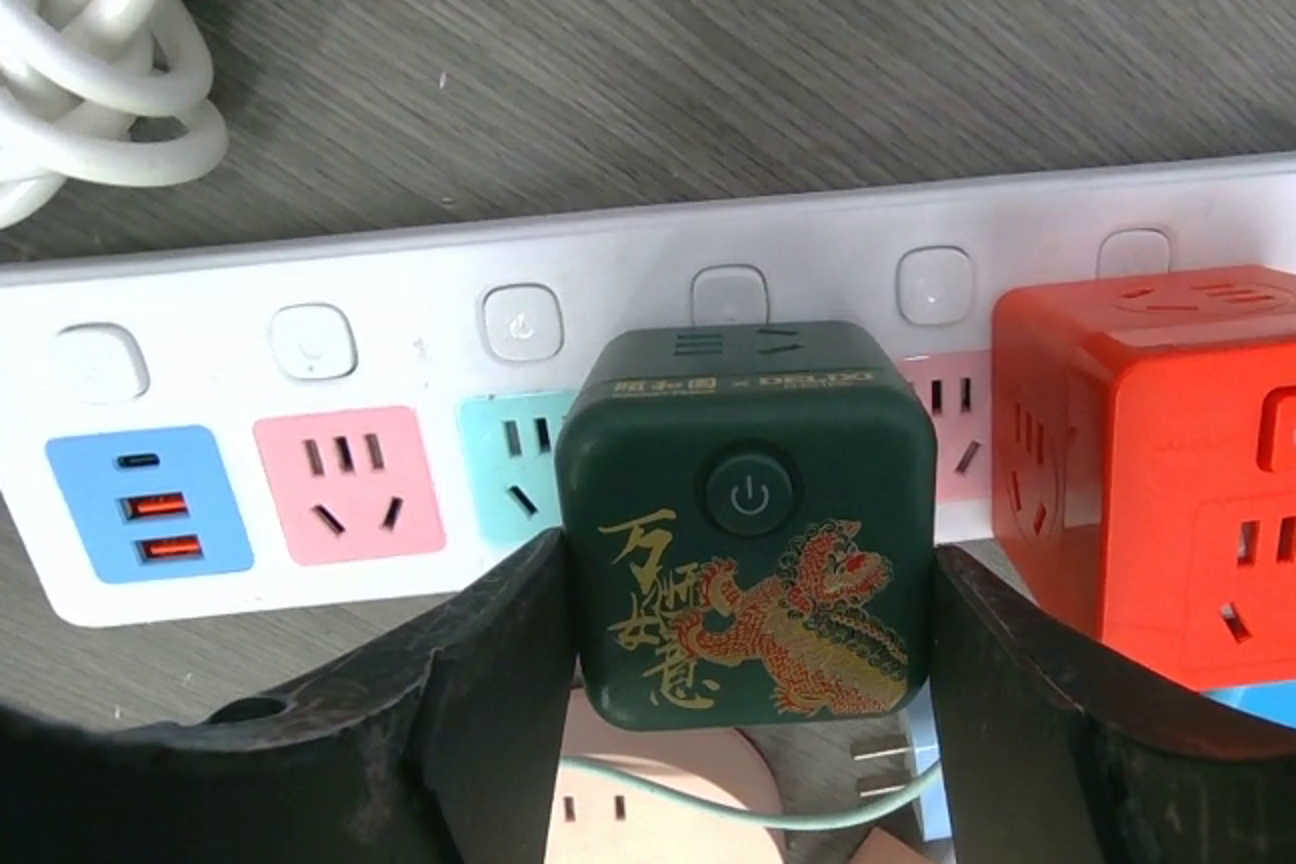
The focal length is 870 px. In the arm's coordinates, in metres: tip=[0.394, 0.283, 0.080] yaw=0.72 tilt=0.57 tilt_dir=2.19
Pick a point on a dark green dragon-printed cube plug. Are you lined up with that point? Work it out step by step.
Dark green dragon-printed cube plug: at (747, 435)
Going straight down, the gripper lands at: (754, 556)
Error right in the image ≈ -0.002 m
Error up in the image ≈ 0.027 m
Image right, in the arm's axes = (cos(yaw), sin(yaw)) = (cos(0.72), sin(0.72)) = (0.752, 0.659)
Image up, in the arm's axes = (-sin(yaw), cos(yaw)) = (-0.659, 0.752)
Move = error right × image right + error up × image up = -0.002 × (0.752, 0.659) + 0.027 × (-0.659, 0.752) = (-0.019, 0.019) m
Goal = tip + move = (0.394, 0.283) + (-0.019, 0.019) = (0.375, 0.302) m
Distance to move = √((-0.019)² + 0.019²) = 0.027 m
Lined up (within 0.02 m)? 0.027 ≥ 0.02, so no
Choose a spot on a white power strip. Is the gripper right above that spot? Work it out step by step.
White power strip: at (453, 317)
Going straight down, the gripper lands at: (754, 556)
Error right in the image ≈ -0.059 m
Error up in the image ≈ 0.034 m
Image right, in the arm's axes = (cos(yaw), sin(yaw)) = (cos(0.72), sin(0.72)) = (0.752, 0.659)
Image up, in the arm's axes = (-sin(yaw), cos(yaw)) = (-0.659, 0.752)
Move = error right × image right + error up × image up = -0.059 × (0.752, 0.659) + 0.034 × (-0.659, 0.752) = (-0.067, -0.013) m
Goal = tip + move = (0.394, 0.283) + (-0.067, -0.013) = (0.327, 0.270) m
Distance to move = √((-0.067)² + (-0.013)²) = 0.068 m
Lined up (within 0.02 m)? 0.068 ≥ 0.02, so no
